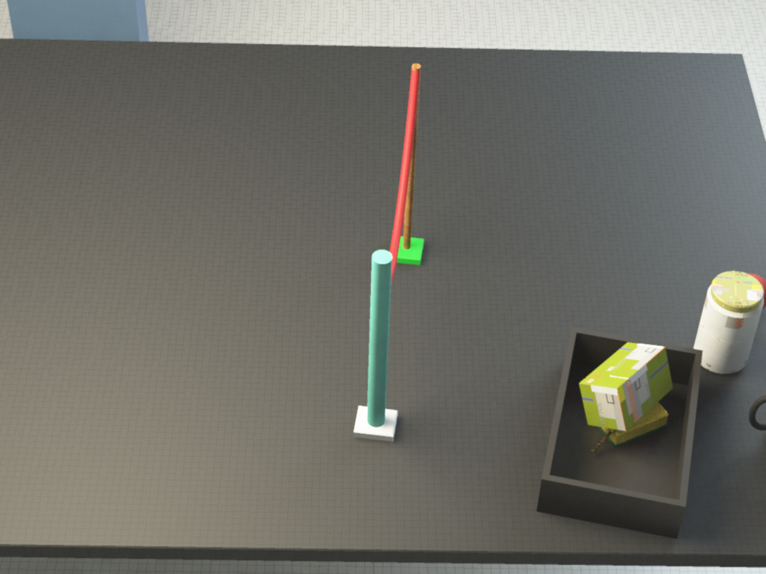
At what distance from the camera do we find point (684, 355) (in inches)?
92.90

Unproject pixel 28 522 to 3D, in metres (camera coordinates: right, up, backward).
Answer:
(-0.497, -0.330, -2.193)

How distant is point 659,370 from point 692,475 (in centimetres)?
16.0

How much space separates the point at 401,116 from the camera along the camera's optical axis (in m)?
2.849

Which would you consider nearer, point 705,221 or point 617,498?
point 617,498

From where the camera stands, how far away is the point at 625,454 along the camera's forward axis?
2.305 meters

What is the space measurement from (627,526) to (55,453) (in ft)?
2.720

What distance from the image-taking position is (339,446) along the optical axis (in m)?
2.304

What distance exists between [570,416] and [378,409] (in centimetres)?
29.6

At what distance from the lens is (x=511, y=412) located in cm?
236.0

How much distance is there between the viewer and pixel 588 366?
7.949 feet

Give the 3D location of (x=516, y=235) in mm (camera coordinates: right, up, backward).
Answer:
(224, 86, -2633)

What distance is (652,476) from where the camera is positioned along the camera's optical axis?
227.7 centimetres

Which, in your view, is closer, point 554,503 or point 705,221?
point 554,503

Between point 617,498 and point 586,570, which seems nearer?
point 617,498

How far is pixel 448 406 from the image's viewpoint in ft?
7.754
